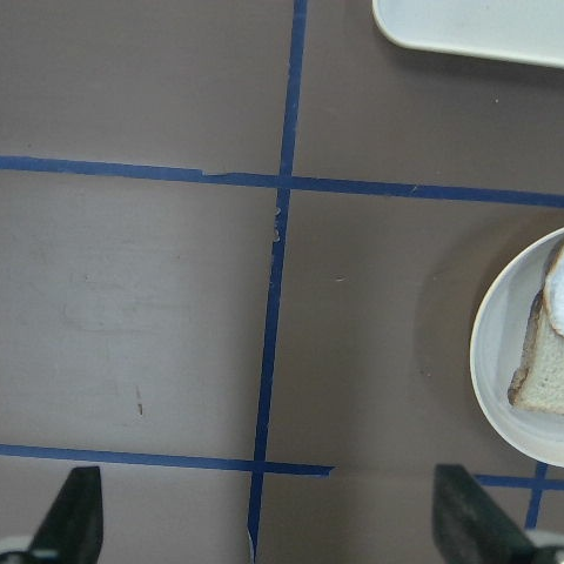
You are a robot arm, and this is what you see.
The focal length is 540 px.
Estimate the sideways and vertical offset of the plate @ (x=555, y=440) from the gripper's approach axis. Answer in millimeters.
Move the gripper 261 millimeters right and 103 millimeters down.
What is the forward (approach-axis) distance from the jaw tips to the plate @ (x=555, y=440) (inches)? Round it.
Around 11 inches to go.
